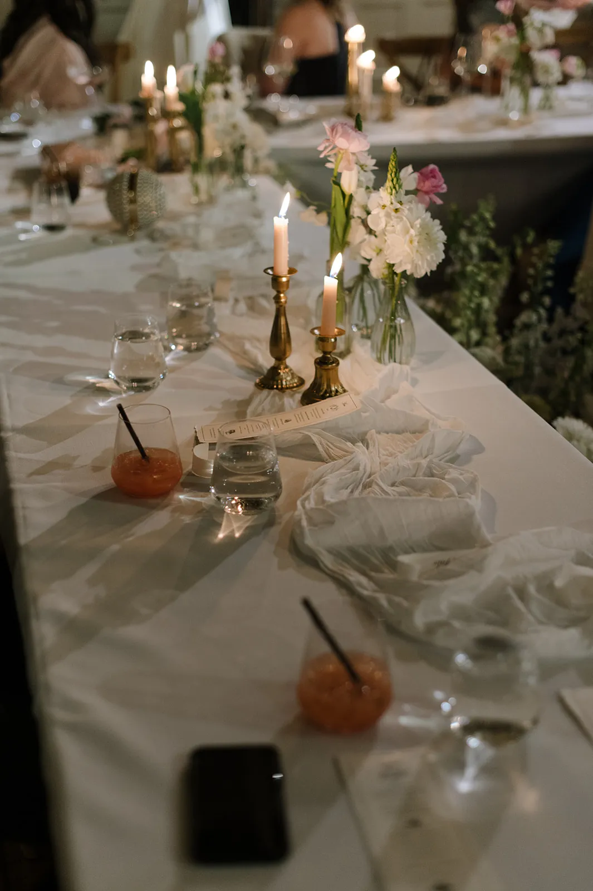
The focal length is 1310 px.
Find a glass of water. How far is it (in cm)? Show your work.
Position in the image: (246, 468)
Edges: (246, 420), (246, 512)
Span in the image = 512 − 420 = 92 px
Real span ≈ 10.1 cm
Distance from the camera = focal length × real span / span in the image = 1310 × 10.1 / 92 = 143.8 cm
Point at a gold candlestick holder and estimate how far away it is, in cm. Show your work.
Position in the image: (279, 341)
Edges: (279, 275), (279, 390)
Span in the image = 390 − 275 = 115 px
Real span ≈ 15.2 cm
Distance from the camera = focal length × real span / span in the image = 1310 × 15.2 / 115 = 173.1 cm
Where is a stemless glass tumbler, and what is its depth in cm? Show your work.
Position in the image: (334, 678)
Edges: (340, 733), (350, 604)
Span in the image = √((350 − 340)² + (733 − 604)²) = 129 px
Real span ≈ 11.0 cm
Distance from the camera = focal length × real span / span in the image = 1310 × 11.0 / 129 = 111.7 cm
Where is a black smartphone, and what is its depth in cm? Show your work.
Position in the image: (237, 804)
Edges: (233, 746), (240, 862)
Span in the image = √((240 − 233)² + (862 − 746)²) = 116 px
Real span ≈ 9.4 cm
Distance from the camera = focal length × real span / span in the image = 1310 × 9.4 / 116 = 106.2 cm
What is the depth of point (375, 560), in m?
1.33
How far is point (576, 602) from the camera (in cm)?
124.9
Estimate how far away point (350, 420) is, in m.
1.58
